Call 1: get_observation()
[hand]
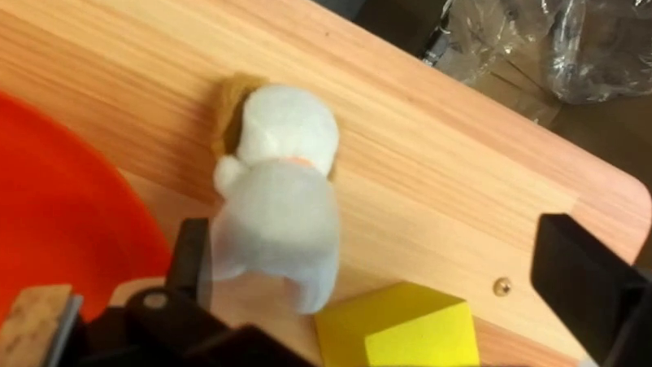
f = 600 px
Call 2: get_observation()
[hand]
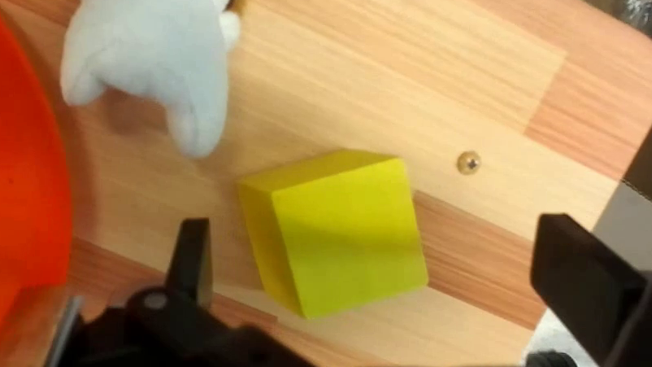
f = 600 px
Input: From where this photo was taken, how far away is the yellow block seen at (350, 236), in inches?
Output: About 6.9 inches.
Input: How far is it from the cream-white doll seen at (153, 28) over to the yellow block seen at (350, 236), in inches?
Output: Just about 3.2 inches.
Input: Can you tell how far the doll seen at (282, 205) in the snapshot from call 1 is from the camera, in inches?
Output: The depth is 6.4 inches.
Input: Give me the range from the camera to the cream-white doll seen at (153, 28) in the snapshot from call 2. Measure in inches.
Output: The cream-white doll seen at (153, 28) in the snapshot from call 2 sits about 5.2 inches away.
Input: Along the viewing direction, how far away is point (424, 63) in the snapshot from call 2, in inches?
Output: Estimated at 7.7 inches.
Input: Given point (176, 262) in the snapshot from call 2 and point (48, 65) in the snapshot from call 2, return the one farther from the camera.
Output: The farther one is point (48, 65) in the snapshot from call 2.
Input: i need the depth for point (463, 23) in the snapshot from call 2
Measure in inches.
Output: About 7.7 inches from the camera.
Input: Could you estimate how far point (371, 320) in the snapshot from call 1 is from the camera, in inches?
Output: Maybe 8.2 inches.
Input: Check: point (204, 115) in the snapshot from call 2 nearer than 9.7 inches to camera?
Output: yes
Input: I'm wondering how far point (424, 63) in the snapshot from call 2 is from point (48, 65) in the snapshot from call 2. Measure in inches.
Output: 4.7 inches
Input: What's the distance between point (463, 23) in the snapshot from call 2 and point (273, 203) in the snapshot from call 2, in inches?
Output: Best guess: 3.4 inches.
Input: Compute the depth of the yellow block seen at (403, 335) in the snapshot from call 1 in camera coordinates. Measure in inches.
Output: 8.0 inches, roughly.
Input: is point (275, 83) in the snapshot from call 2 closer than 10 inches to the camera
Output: yes
